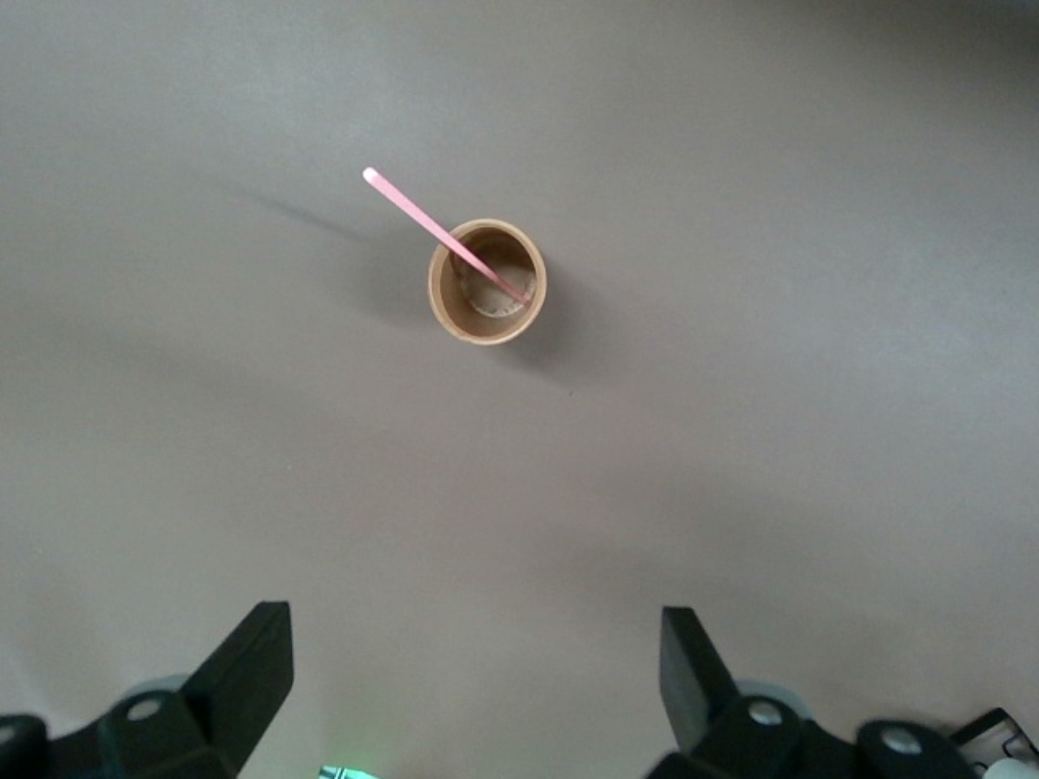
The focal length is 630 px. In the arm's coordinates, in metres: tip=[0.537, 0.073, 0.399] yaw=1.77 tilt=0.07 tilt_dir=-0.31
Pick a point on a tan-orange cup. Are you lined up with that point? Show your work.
Tan-orange cup: at (481, 309)
Where the gripper would land: (521, 380)
Gap right in the image ≈ -0.033 m
Gap up in the image ≈ 0.064 m
Image right, in the arm's axes = (cos(yaw), sin(yaw)) = (cos(1.77), sin(1.77)) = (-0.198, 0.980)
Image up, in the arm's axes = (-sin(yaw), cos(yaw)) = (-0.980, -0.198)
Move = gap right * image right + gap up * image up = -0.033 * (-0.198, 0.980) + 0.064 * (-0.980, -0.198) = (-0.056, -0.045) m
Goal = tip + move = (0.537, 0.073) + (-0.056, -0.045) = (0.481, 0.028) m
Distance to move = sqrt((-0.056)^2 + (-0.045)^2) = 0.072 m
Lined up (within 0.02 m)? 0.072 >= 0.02, so no
